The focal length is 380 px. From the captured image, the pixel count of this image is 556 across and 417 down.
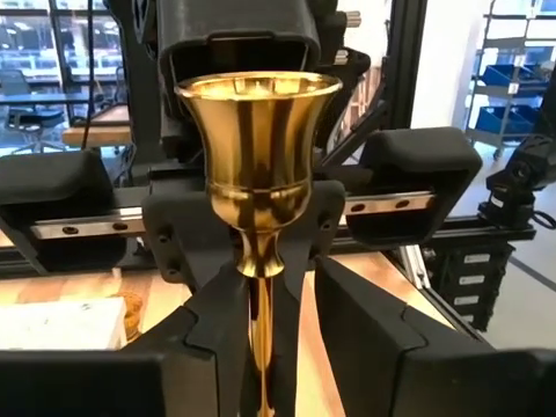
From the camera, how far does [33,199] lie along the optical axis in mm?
125

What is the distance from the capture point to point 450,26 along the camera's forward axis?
3342 mm

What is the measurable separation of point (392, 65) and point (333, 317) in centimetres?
49.3

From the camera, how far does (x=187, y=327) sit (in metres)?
0.064

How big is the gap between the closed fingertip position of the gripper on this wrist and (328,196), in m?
0.053

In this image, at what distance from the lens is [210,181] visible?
0.090 meters

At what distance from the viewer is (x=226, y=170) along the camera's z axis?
3.33 inches

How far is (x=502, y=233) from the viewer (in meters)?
0.684

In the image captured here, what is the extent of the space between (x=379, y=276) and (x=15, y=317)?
48.2 cm

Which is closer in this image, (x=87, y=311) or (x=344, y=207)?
(x=344, y=207)

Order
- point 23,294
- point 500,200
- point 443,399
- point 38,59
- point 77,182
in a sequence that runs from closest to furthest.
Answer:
point 443,399
point 77,182
point 23,294
point 500,200
point 38,59

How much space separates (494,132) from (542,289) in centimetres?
229.1

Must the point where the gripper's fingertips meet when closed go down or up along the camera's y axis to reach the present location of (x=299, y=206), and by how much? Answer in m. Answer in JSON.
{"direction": "up", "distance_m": 0.021}

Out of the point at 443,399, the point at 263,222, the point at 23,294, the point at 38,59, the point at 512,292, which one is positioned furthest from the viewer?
the point at 38,59

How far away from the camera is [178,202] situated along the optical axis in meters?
0.142

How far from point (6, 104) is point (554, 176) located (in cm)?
467.7

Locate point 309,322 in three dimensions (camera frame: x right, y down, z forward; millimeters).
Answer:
(39, 145, 477)

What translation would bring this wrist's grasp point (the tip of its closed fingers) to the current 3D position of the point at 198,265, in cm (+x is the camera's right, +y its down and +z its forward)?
(-3.3, 0.2, 3.3)

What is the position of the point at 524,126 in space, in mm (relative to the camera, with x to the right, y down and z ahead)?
(2460, -819, 3936)

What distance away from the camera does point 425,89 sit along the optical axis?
3476mm

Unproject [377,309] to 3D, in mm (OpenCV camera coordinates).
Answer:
(19, 20, 74)

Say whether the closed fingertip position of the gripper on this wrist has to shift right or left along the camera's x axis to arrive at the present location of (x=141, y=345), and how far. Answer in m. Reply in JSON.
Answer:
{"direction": "left", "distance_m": 0.024}

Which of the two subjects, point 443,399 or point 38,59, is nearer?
point 443,399

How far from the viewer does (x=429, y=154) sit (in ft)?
0.481

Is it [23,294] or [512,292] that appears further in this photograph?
[512,292]

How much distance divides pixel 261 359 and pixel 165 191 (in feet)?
0.246
